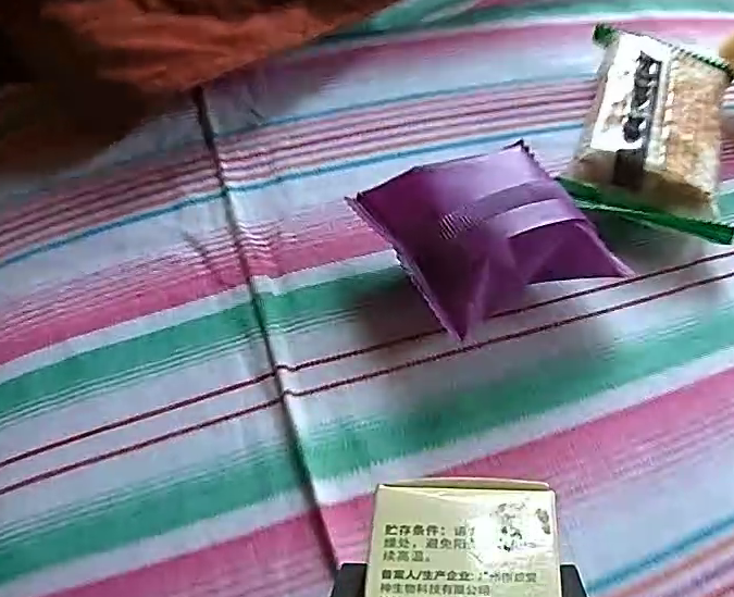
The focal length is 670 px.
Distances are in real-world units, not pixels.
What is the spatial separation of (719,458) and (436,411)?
0.255ft

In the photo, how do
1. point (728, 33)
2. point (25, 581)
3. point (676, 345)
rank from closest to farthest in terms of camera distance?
point (25, 581) < point (676, 345) < point (728, 33)

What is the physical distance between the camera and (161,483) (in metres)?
0.15

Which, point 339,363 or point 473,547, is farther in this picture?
point 339,363

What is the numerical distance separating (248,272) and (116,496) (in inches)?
2.91

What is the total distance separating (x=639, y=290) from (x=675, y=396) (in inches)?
1.47

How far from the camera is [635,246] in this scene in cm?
20.3

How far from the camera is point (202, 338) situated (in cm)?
18.0

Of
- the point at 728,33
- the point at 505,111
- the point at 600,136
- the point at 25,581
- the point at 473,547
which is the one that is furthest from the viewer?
the point at 728,33

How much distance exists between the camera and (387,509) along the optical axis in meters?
0.10

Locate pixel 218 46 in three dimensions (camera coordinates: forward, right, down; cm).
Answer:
(22.6, -5.5, -9.2)

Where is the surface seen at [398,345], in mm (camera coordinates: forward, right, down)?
(178, 8, 12)

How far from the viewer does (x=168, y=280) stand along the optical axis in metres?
0.19

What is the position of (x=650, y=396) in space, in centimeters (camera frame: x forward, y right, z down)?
(16.9, 7.7, 2.5)

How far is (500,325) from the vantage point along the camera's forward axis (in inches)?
7.20

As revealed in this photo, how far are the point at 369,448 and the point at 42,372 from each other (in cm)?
9.7

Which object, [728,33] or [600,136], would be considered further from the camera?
[728,33]

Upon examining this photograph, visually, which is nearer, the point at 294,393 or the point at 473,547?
the point at 473,547

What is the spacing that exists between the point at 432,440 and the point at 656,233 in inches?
4.30

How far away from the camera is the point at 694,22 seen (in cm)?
30.0

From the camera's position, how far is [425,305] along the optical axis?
18.6cm

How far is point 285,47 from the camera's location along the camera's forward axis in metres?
0.24

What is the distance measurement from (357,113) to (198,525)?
156mm
